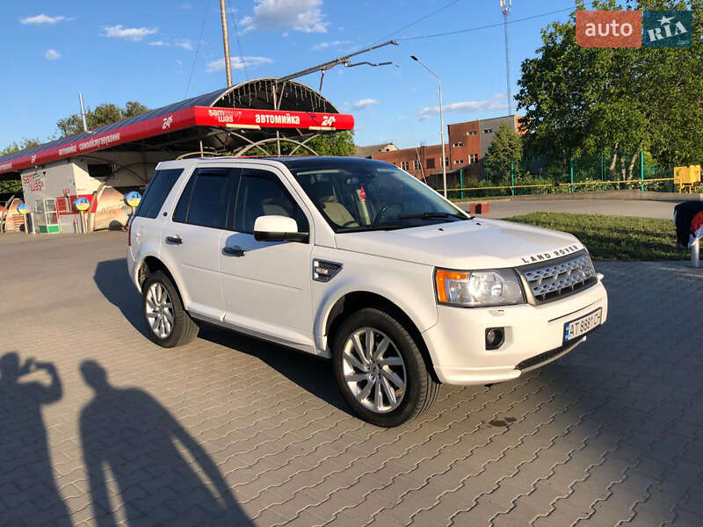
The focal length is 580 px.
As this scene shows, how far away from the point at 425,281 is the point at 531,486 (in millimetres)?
1299

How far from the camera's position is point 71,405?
15.4 ft

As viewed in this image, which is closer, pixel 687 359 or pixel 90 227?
pixel 687 359

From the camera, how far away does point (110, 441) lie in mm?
3957

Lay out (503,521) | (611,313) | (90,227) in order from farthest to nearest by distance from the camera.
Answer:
(90,227), (611,313), (503,521)

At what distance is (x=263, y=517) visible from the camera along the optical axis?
300 centimetres

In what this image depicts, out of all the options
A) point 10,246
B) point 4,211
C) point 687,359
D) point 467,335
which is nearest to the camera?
point 467,335

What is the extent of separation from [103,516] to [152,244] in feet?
10.8

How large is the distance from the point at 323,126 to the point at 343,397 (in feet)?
66.2

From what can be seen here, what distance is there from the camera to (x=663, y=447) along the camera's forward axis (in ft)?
11.6

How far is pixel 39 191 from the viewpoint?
31.4m

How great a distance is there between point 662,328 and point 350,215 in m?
3.68

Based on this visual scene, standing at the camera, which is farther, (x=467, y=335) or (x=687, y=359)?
(x=687, y=359)

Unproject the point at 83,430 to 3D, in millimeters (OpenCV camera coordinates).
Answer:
(-1918, 1196, 4152)

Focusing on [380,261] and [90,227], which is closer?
[380,261]

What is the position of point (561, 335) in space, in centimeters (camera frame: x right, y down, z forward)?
(135, 47, 374)

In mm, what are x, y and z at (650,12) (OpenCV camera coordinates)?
(16229, -13608, 31516)

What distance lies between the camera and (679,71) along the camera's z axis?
100 feet

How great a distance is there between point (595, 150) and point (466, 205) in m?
10.4

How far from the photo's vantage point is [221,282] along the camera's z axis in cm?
504

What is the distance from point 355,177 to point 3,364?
4.14 meters

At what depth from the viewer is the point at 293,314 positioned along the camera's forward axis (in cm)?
439

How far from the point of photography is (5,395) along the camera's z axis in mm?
4996
